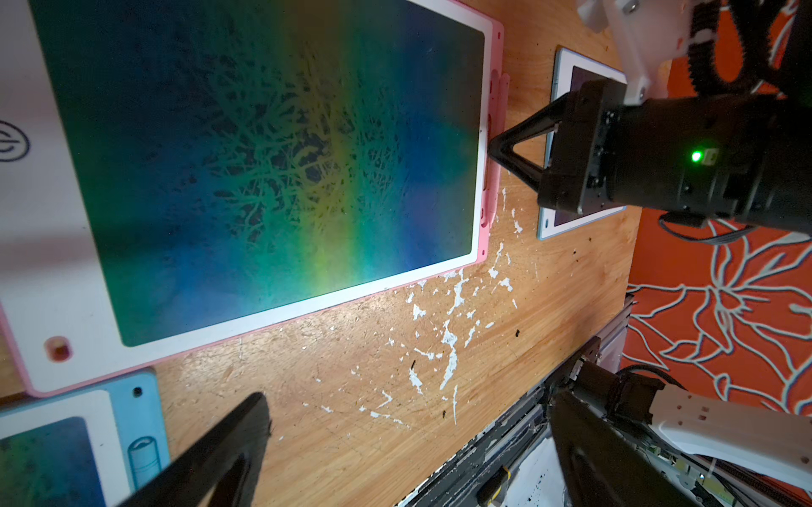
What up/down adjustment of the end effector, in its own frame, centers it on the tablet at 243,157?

Up 62 mm.

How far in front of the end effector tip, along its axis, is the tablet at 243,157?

82 mm.

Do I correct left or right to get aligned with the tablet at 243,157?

Left.

